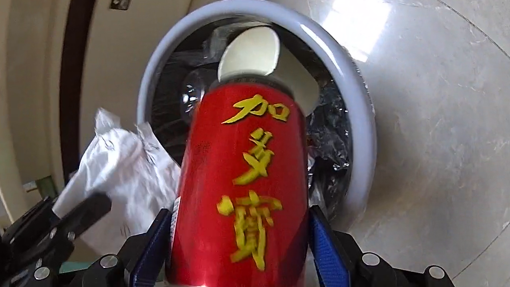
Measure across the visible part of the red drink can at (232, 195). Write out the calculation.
Real size ≈ 5.6 cm
Edge pixels: (178, 191), (307, 201)
Size in the image = √((307 − 178)² + (201 − 191)²) = 129 px
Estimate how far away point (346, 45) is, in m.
0.339
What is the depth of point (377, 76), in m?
0.324
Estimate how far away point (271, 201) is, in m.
0.092
